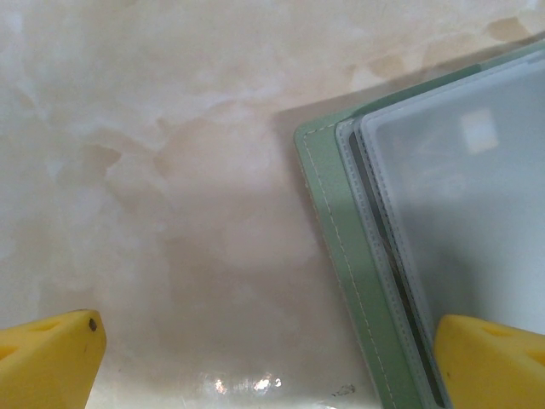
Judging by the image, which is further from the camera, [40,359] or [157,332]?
[157,332]

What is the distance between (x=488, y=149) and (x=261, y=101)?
0.224ft

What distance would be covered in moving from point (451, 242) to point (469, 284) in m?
0.01

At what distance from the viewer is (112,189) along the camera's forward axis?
0.11 meters

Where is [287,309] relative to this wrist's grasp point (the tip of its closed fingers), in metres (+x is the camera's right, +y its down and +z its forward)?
(0.006, -0.002, 0.013)

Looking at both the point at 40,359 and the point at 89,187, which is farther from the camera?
the point at 89,187

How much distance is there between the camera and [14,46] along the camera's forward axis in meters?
0.11

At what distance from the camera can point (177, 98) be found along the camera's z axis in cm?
10.9

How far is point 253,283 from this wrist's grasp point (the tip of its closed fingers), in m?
0.02

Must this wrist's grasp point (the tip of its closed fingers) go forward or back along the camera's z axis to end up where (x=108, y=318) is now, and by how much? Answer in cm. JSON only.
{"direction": "forward", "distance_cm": 1.9}

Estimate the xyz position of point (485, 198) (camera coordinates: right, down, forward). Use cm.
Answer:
(6.3, -0.2, 9.5)

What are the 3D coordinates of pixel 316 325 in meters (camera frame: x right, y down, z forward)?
(0.016, 0.038, 0.106)

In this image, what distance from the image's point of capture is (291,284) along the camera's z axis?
107 millimetres

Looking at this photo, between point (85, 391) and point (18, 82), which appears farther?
point (18, 82)

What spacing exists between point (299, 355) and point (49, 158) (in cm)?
10.7

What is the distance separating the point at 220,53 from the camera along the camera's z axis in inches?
4.25

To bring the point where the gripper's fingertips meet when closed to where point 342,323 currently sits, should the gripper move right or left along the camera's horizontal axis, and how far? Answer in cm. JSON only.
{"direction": "right", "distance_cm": 2.3}

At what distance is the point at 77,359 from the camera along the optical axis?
0.08 meters

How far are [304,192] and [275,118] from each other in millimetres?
25

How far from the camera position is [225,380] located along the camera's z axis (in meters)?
0.11

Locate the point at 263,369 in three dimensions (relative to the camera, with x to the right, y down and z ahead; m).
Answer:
(-0.001, 0.052, 0.108)

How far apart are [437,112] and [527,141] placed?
1.04 inches

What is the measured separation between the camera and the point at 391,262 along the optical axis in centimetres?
10.0

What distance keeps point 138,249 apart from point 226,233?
30mm

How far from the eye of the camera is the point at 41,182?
114 millimetres
